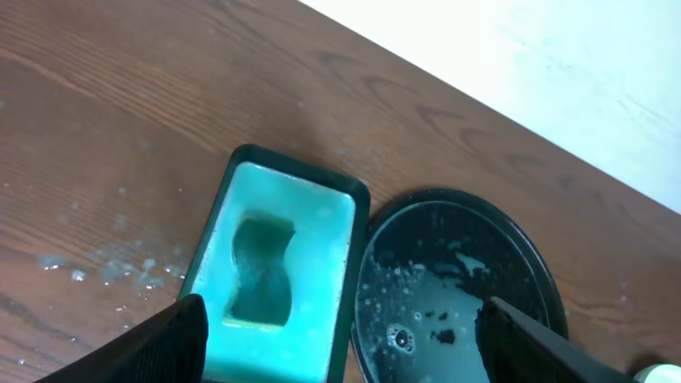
- Relative to the camera, is point (x=59, y=204) nearer than the black tray at (x=528, y=265)?
- yes
- Which is closest to the camera between point (x=153, y=65) and point (x=511, y=185)?
- The nearer one is point (x=153, y=65).
- How far does point (x=268, y=150) lie from the point of view of this shot? Answer in mm.
- Point (x=268, y=150) sits about 466 mm away.
- How far does point (x=33, y=99) lie from the point of view of this shot? Answer in mm.
- I'd say 395 mm.
- Does point (x=61, y=49) lie beyond 200 mm of the camera?
- yes
- What's the distance to point (x=288, y=87) from the camera position? Answer in mm.
- Close to 531 mm.
